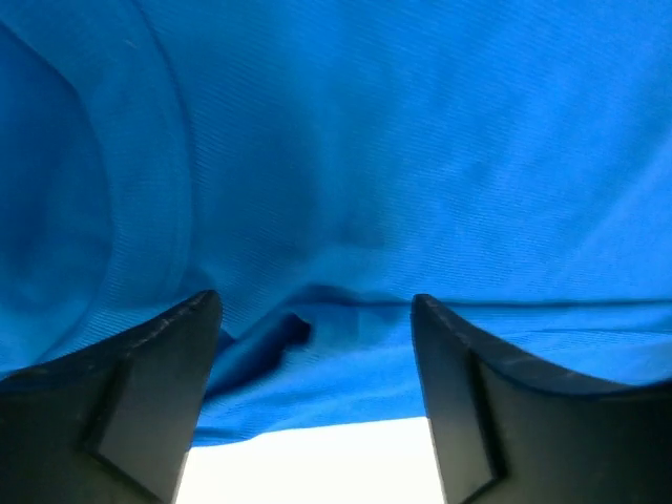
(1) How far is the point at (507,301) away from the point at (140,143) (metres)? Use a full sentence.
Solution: In the real scene, the point at (507,301) and the point at (140,143) are separated by 0.184 m, point to point.
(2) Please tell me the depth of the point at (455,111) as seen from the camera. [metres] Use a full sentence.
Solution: Seen from the camera, the point at (455,111) lies at a depth of 0.138 m.
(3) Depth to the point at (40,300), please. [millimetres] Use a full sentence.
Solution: Looking through the camera, the point at (40,300) is about 141 mm away.
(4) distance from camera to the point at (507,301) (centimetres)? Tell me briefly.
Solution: The point at (507,301) sits 21.3 cm from the camera.
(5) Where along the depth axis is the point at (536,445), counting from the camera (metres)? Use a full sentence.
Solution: The camera sees the point at (536,445) at a depth of 0.061 m.
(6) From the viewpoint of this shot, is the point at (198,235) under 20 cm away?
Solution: yes
